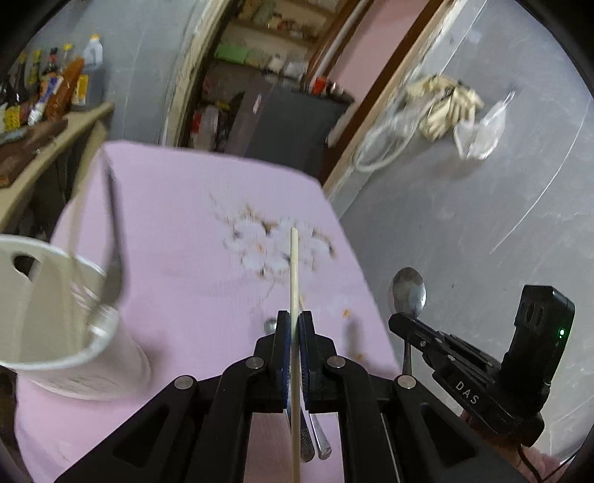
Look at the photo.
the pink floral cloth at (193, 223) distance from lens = 289mm.
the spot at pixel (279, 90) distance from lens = 858mm.
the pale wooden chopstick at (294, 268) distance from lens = 140mm.
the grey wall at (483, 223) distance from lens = 491mm.
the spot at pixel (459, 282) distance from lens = 557mm.
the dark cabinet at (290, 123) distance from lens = 1020mm.
